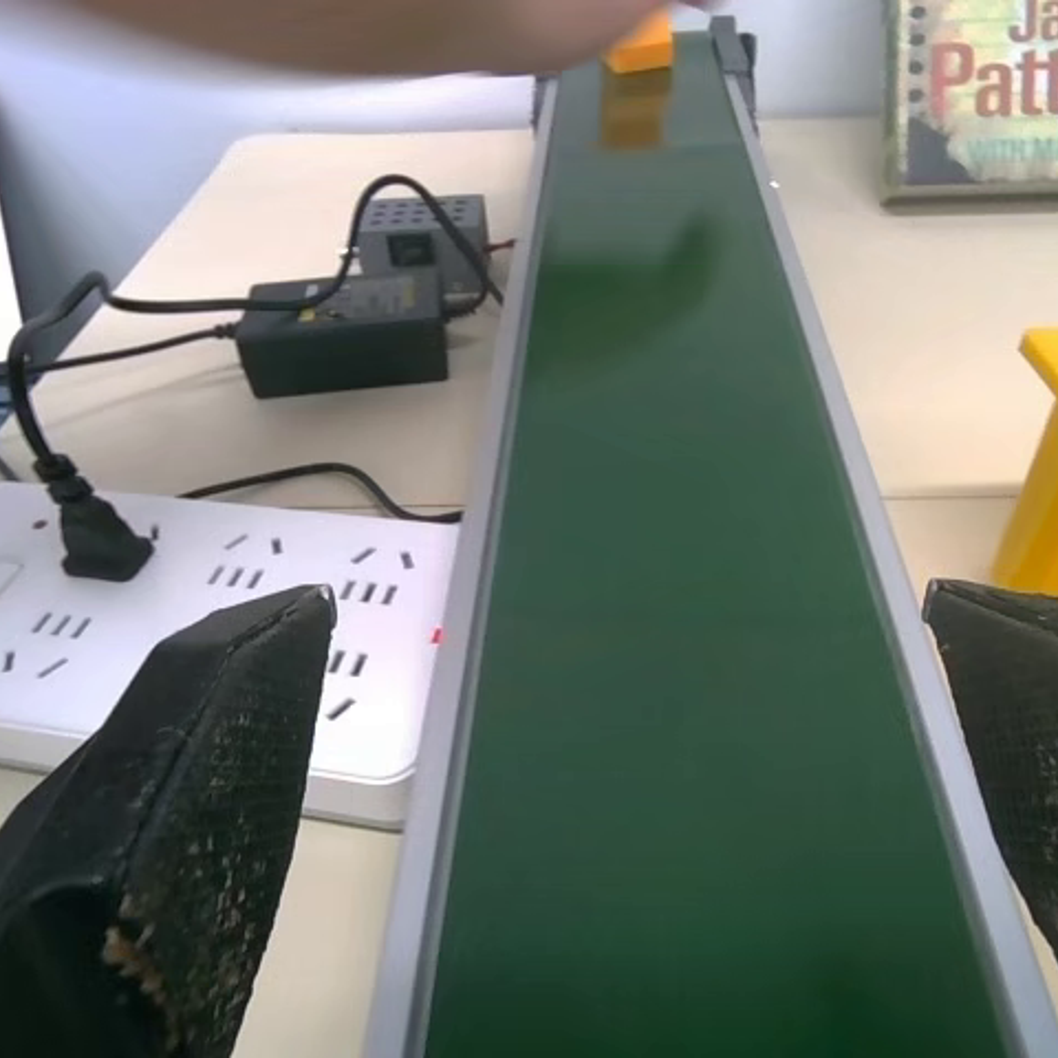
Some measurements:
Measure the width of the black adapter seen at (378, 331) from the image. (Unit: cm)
4.2 centimeters.
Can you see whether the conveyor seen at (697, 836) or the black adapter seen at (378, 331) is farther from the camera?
The black adapter.
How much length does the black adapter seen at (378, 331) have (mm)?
88 millimeters.
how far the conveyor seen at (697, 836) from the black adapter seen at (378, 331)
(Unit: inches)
11.1 inches.
